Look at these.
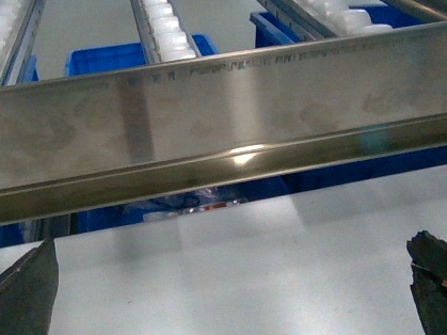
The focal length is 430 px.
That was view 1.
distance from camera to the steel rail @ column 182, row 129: 26.4 centimeters.
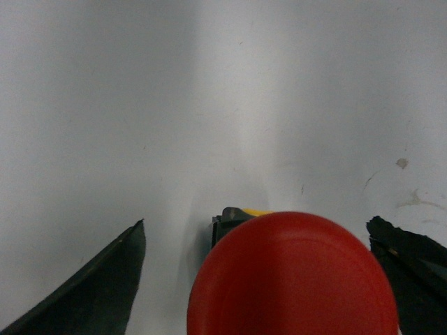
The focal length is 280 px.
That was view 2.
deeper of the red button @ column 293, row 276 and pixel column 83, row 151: Pixel column 83, row 151.
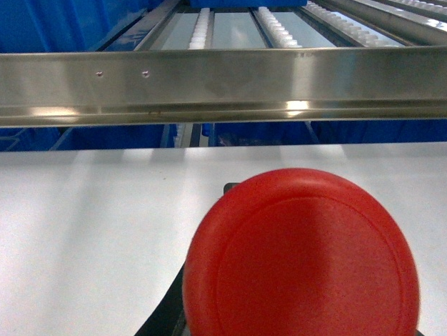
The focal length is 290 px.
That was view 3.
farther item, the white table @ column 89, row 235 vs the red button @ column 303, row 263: The white table.
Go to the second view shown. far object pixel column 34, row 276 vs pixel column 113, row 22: Pixel column 113, row 22.
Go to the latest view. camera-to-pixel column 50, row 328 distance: 30.0 centimeters.
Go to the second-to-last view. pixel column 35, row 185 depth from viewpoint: 11.0 centimeters.
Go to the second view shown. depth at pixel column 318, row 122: 12.9 centimeters.
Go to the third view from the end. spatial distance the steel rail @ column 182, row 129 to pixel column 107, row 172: 5.5 centimeters.
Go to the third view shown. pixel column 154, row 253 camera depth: 35.8 centimeters.
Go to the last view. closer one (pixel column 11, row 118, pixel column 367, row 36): Pixel column 11, row 118.
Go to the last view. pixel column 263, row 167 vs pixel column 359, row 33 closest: Pixel column 263, row 167.
